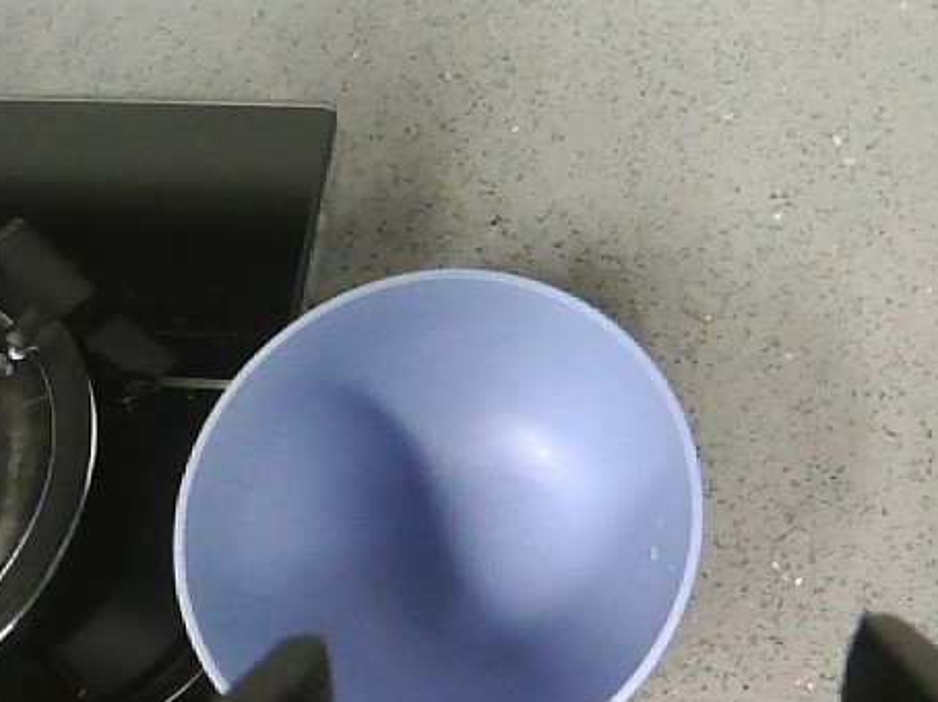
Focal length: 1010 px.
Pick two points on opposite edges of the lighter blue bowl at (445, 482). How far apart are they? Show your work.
Actual size ~ 14.6 cm
Edges: (235, 378), (649, 669)
Size in the image = sqrt((649 - 235)**2 + (669 - 378)**2) = 506 px
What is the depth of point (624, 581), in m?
0.315
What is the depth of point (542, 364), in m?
0.324
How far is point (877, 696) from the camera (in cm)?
10.4
